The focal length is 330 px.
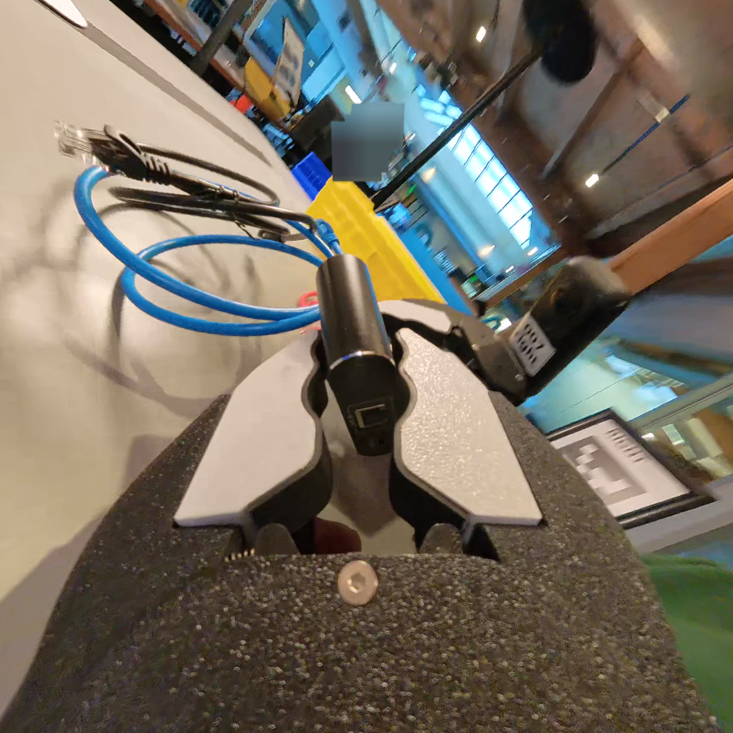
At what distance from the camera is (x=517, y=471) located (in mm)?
72

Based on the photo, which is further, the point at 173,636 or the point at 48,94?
the point at 48,94

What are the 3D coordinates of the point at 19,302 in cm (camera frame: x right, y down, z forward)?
(-13.8, -2.5, 12.7)

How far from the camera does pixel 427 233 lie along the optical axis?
1232 mm

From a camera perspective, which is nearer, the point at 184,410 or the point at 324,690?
the point at 324,690

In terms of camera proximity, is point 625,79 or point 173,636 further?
point 625,79

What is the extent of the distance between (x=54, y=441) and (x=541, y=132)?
21.686 ft

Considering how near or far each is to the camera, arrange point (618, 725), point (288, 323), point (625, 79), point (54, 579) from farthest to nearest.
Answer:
point (625, 79)
point (288, 323)
point (54, 579)
point (618, 725)

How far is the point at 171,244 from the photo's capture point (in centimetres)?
20.7

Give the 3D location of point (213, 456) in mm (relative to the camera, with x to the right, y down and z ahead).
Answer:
(-34, 20, 74)

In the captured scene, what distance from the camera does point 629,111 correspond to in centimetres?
339.4

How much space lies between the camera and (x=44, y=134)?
19.0 cm

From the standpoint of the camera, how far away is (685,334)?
11.037 ft

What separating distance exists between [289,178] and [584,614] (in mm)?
822

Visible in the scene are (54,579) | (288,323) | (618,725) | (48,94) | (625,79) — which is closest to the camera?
(618,725)

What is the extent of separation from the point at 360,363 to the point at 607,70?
475.2 centimetres

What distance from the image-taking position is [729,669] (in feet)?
0.821

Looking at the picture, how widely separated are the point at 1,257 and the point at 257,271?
0.646ft

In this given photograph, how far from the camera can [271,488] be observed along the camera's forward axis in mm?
67

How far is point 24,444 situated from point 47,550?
1.37 inches

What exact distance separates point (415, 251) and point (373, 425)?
102.8 centimetres

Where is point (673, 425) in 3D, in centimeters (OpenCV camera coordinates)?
(358.1, 68.4, 393.3)

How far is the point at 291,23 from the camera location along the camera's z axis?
2312mm
